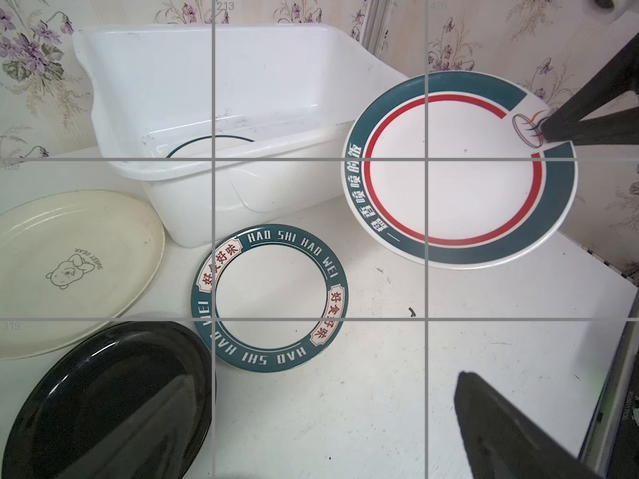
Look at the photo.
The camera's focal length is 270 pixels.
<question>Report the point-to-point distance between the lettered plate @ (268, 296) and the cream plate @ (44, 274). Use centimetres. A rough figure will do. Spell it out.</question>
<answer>twenty-five centimetres</answer>
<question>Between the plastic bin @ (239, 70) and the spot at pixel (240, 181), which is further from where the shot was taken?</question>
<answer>the plastic bin @ (239, 70)</answer>
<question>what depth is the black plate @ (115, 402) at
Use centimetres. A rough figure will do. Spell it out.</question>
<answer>twenty-five centimetres</answer>
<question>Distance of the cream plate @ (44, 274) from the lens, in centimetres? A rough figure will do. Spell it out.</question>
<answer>thirty-one centimetres</answer>
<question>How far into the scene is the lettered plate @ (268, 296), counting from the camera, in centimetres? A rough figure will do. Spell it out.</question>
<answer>thirty-three centimetres</answer>
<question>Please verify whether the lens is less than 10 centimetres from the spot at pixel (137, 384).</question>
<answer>no</answer>
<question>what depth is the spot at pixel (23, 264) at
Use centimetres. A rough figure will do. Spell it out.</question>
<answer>thirty-one centimetres</answer>
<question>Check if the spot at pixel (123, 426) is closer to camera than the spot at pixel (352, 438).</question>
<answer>yes</answer>
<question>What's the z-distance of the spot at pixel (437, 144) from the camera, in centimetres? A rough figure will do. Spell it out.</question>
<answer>twenty-four centimetres</answer>
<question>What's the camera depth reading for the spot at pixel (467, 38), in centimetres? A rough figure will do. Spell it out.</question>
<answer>fifty-five centimetres</answer>
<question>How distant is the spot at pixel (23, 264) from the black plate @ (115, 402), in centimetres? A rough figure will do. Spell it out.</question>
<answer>twenty centimetres</answer>
